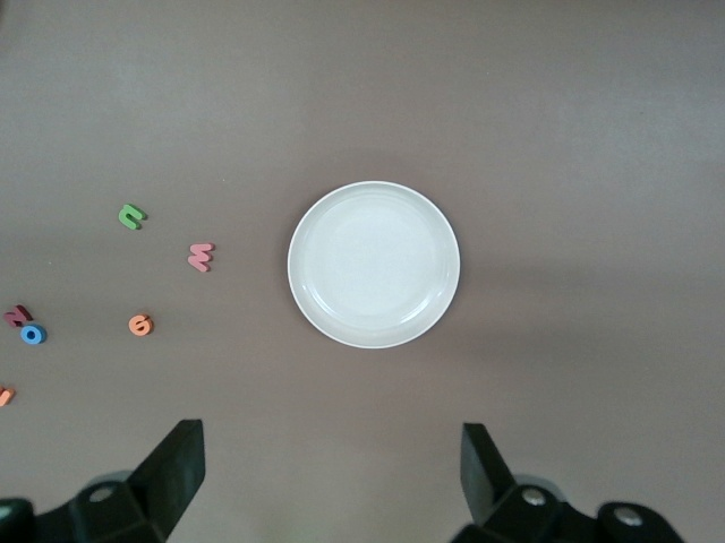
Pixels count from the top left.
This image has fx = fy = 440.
lateral/vertical alignment correction for the beige plate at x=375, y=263
Answer: Adjust 2.6 cm to the right and 3.0 cm up.
Along the approach direction, how far must the gripper still advance to reach the beige plate?
Answer: I'd say 36.5 cm.
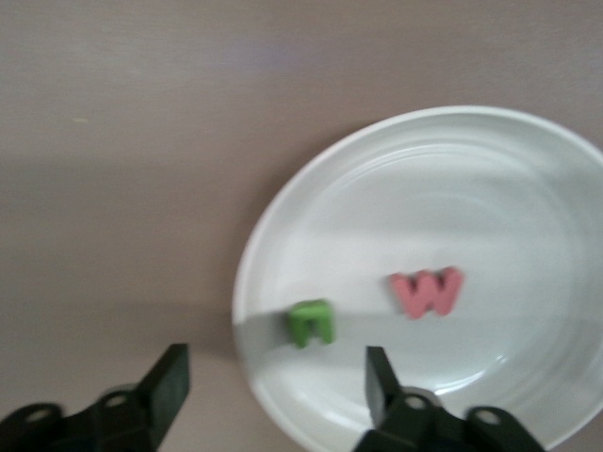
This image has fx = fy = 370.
lateral/vertical alignment correction for the beige plate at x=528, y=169
Answer: Adjust 11.5 cm to the right and 8.5 cm up.
Along the approach direction, how far must the gripper still advance to reach the beige plate?
Answer: I'd say 1.4 cm.
